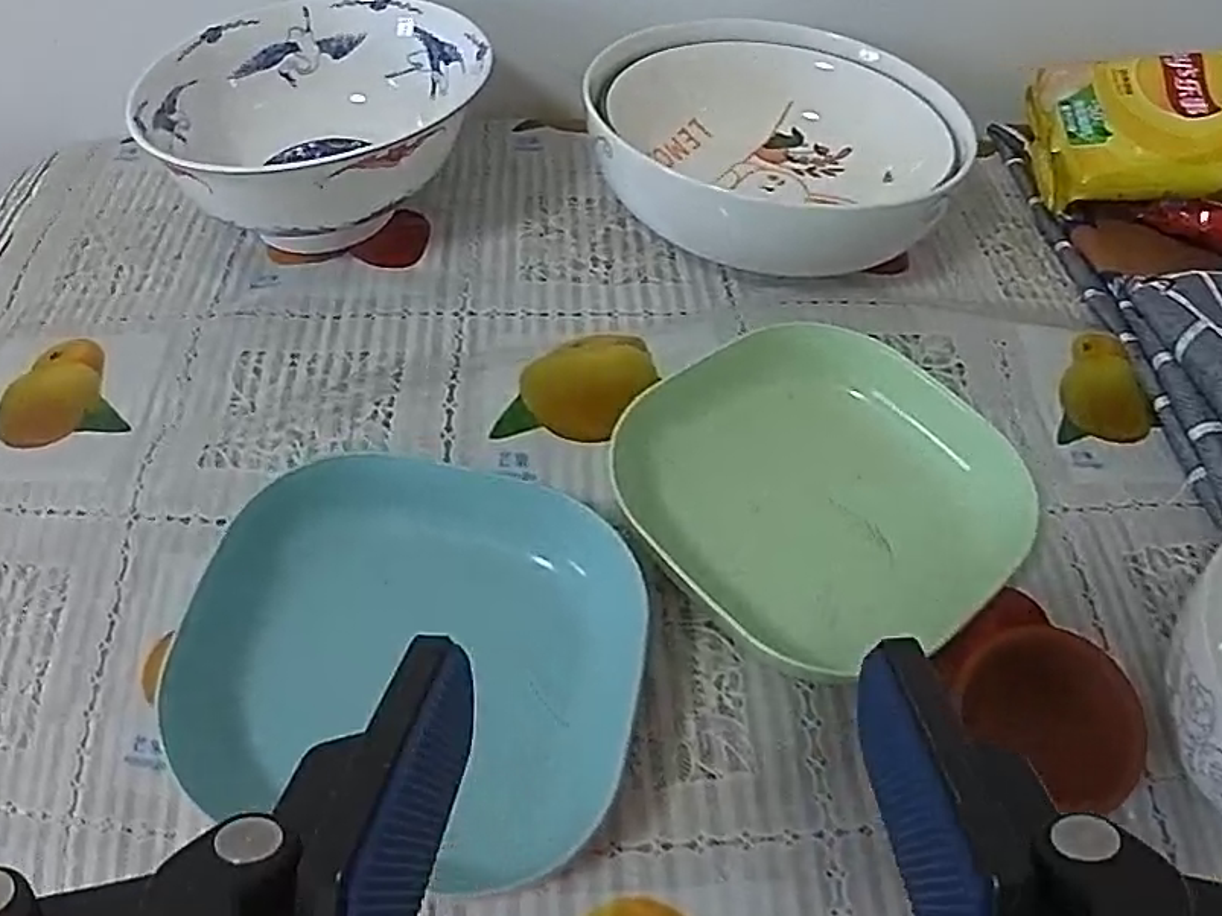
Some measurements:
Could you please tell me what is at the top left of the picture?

It is a white bowl decorated with birds.

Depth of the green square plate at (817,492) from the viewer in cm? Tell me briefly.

Maybe 35.9 centimetres.

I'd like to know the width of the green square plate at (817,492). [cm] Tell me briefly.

14.2 centimetres, roughly.

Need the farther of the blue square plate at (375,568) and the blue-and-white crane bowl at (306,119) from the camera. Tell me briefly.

That's the blue-and-white crane bowl.

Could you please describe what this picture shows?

A two-jawed gripper is held over a table with a fruit-print tablecloth, on which there are plates, bowls, a folded cloth and some colourful packaging.

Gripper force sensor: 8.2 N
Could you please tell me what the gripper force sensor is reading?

It reads 8.2 N.

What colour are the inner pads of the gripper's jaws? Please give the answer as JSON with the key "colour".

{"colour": "blue"}

